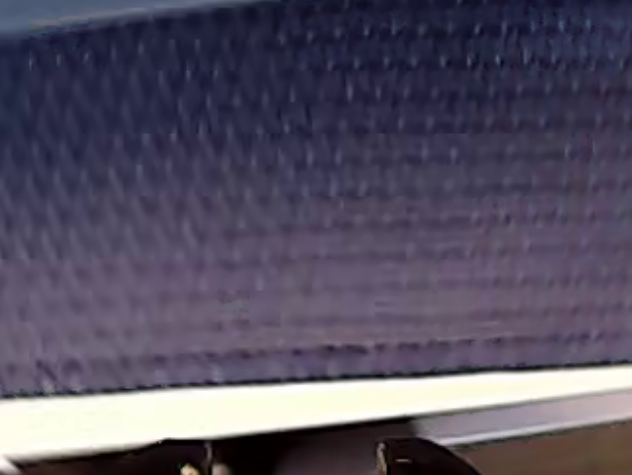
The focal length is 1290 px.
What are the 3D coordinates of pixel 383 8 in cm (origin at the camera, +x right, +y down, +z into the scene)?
(1.6, -5.5, 31.2)

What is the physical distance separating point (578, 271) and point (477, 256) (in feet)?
0.08

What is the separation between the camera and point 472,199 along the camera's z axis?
315 mm

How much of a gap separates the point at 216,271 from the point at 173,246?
0.01 metres

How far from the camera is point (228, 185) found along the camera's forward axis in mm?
317

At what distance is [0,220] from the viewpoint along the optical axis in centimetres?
31.9

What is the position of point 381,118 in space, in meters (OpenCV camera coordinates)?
(0.016, -0.029, 0.314)

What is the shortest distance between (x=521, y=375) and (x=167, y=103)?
4.37 inches

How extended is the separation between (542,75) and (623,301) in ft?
0.19

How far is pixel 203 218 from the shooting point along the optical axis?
12.54 inches

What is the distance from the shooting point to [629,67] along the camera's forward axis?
1.023 ft

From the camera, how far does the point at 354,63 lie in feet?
1.03

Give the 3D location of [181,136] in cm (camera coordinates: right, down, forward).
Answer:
(-3.3, -2.5, 31.6)

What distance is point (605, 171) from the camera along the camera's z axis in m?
0.31

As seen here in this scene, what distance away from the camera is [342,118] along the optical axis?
31.4 centimetres

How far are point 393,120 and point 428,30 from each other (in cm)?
2.3

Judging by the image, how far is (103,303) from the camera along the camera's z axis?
1.056 feet
